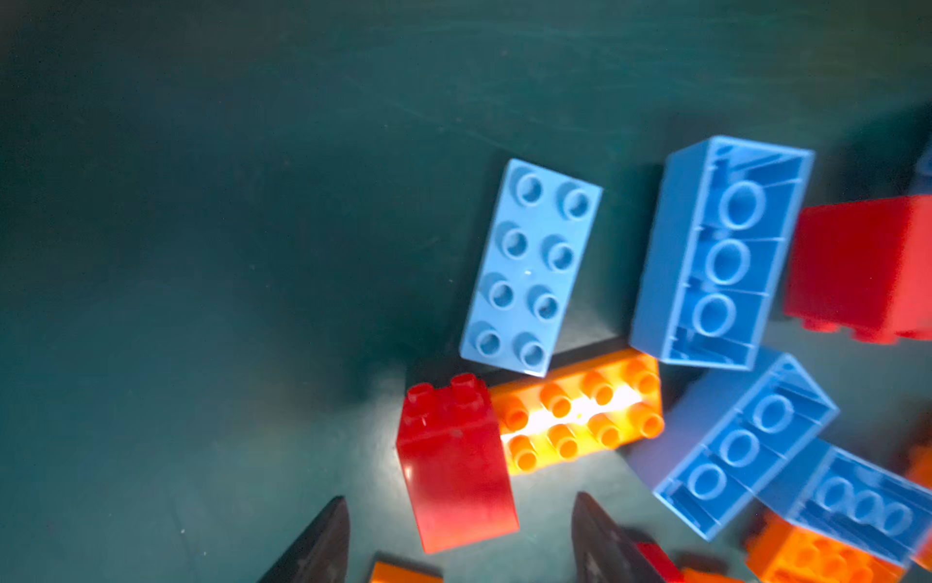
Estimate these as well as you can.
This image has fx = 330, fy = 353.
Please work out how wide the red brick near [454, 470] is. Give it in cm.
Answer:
3.1
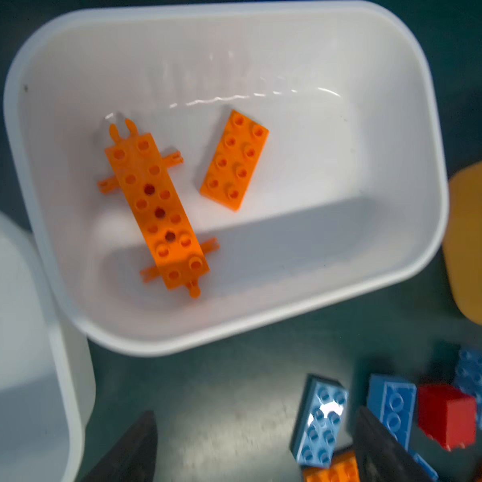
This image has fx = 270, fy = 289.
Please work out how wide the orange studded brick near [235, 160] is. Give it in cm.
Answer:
3.1
